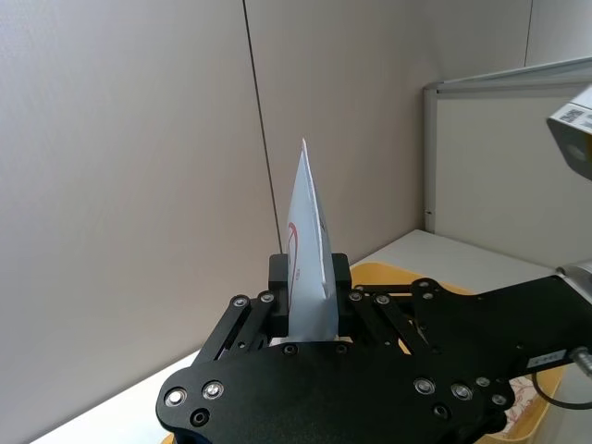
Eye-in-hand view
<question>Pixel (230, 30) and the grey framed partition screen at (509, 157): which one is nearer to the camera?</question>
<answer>Pixel (230, 30) is the nearer one.</answer>
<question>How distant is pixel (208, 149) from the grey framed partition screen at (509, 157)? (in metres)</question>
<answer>About 0.59 metres apart.</answer>
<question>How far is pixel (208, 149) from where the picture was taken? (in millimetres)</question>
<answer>Maybe 543 millimetres.</answer>
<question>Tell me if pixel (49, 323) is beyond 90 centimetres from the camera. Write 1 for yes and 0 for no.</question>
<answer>0</answer>
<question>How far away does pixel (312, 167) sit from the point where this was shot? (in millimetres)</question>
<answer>About 685 millimetres.</answer>
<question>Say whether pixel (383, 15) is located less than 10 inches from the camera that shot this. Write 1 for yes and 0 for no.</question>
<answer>0</answer>
